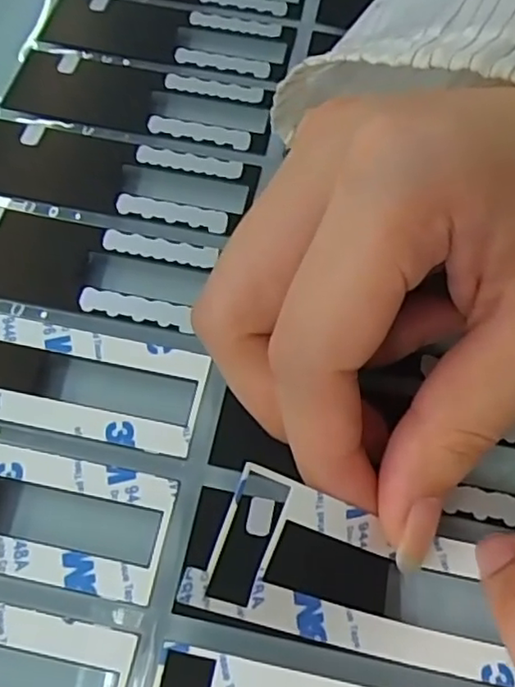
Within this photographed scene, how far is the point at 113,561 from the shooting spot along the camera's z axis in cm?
14.5

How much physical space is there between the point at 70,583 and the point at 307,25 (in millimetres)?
193

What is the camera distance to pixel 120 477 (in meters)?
0.153

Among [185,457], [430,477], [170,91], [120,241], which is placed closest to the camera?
[430,477]

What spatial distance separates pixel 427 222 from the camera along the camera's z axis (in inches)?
4.49

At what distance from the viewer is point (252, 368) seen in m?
0.140

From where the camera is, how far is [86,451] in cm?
15.6

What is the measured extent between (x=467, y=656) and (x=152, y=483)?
78 millimetres

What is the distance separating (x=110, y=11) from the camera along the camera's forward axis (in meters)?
0.225

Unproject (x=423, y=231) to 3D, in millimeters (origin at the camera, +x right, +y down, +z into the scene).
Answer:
(30, -20, 115)

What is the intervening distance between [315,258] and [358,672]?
0.087 meters

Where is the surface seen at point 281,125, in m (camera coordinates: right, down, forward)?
(0.007, -0.066, 0.190)

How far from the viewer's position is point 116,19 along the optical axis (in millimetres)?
224

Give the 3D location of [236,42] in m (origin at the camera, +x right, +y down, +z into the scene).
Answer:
(-0.007, -0.106, 0.219)

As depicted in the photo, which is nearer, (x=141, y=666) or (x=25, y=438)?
(x=141, y=666)

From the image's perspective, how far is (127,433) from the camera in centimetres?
15.8

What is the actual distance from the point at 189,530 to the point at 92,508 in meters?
0.023

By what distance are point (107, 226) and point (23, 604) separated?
3.95 inches

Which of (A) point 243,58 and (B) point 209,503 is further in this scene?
(A) point 243,58

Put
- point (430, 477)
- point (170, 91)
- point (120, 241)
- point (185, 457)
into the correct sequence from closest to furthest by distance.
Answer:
point (430, 477) → point (185, 457) → point (120, 241) → point (170, 91)

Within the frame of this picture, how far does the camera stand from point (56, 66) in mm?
210

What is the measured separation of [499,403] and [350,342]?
0.120 feet

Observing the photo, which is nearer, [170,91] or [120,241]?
[120,241]
